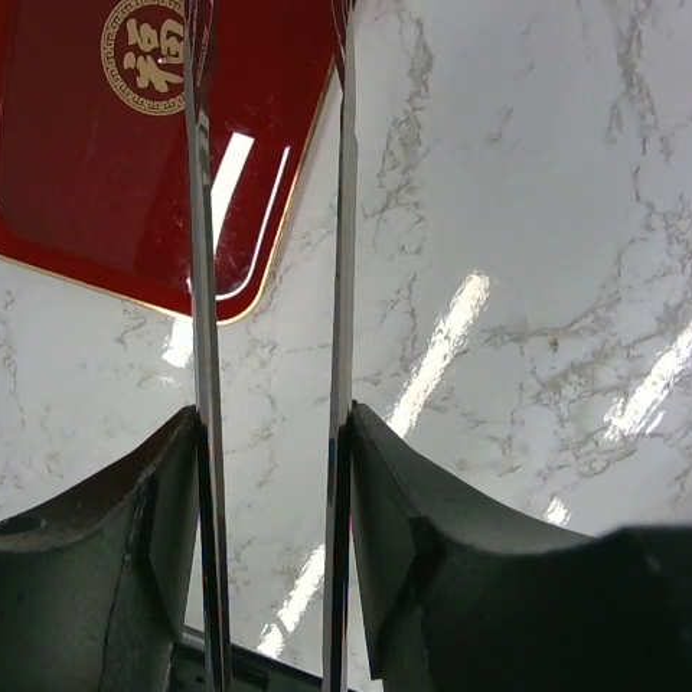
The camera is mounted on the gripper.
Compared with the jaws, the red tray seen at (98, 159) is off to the left.
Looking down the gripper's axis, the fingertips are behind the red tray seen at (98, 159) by 0.18 metres.
